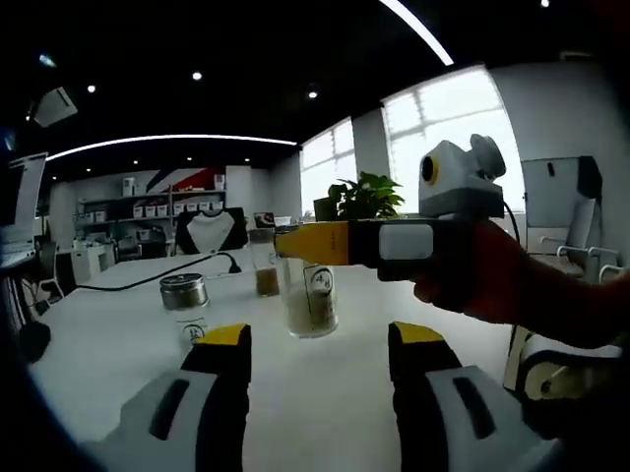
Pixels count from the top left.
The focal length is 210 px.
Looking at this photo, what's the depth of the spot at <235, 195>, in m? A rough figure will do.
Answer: The depth is 4.84 meters.
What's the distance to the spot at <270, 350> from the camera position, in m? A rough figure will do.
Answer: Close to 0.19 meters.
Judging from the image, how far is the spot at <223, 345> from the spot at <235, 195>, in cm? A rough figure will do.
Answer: About 532 centimeters, straight-line.
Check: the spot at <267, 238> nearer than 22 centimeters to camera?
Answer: No.
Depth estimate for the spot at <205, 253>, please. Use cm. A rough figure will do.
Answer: Roughly 106 centimeters.
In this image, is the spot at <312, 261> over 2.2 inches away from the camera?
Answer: Yes.
